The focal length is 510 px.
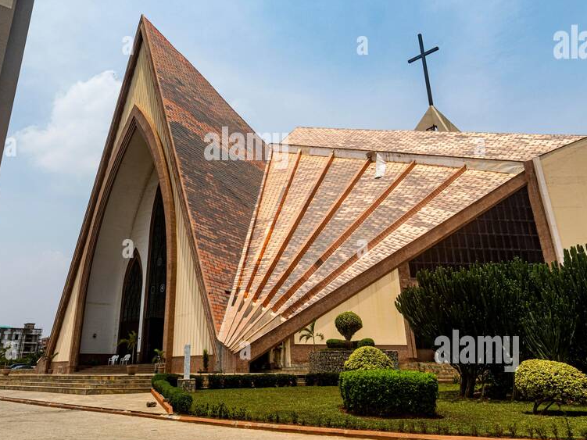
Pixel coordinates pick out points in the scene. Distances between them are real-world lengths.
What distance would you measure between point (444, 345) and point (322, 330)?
670cm

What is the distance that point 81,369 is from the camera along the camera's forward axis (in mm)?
30739

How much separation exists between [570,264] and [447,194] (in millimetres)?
10694

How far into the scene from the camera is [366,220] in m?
24.2

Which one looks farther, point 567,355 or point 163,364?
point 163,364

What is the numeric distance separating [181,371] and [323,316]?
7114mm

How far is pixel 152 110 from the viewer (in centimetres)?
2801

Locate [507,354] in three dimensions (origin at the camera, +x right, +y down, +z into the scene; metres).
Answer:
(5.87, 3.69, 15.11)

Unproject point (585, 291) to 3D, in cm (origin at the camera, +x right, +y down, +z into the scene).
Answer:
(757, 181, 1430)

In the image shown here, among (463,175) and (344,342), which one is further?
(463,175)

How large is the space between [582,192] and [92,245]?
88.8 ft

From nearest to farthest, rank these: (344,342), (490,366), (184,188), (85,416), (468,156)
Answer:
1. (85,416)
2. (490,366)
3. (344,342)
4. (184,188)
5. (468,156)

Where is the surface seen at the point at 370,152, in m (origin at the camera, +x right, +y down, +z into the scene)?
(4.27, -3.83, 29.09)

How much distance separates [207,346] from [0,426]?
11.1 metres

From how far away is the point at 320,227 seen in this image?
24.1 m

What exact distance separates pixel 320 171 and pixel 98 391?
15.9 meters

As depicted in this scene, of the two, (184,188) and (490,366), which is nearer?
(490,366)

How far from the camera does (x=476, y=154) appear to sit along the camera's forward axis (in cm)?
2848

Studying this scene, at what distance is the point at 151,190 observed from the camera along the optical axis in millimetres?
33344

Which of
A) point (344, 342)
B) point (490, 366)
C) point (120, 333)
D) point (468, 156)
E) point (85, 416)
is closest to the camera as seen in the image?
point (85, 416)

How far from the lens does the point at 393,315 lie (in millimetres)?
22115

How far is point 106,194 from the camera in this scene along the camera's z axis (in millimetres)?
31143

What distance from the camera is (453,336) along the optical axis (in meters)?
14.7
